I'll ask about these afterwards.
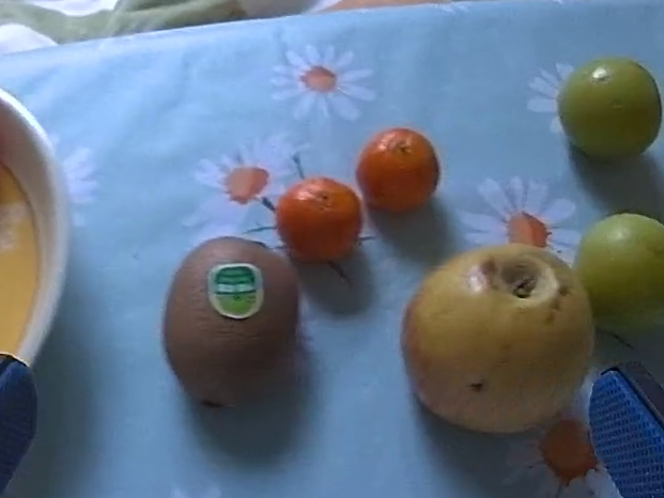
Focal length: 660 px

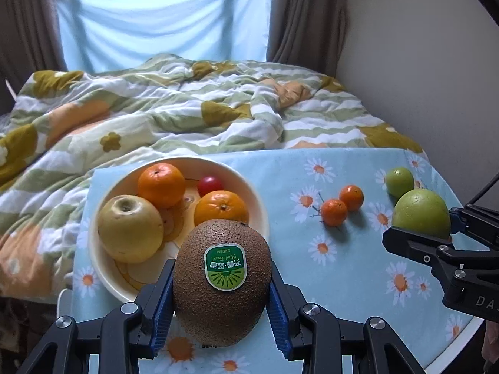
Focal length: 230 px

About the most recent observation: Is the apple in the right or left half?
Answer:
left
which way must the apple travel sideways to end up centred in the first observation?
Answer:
left
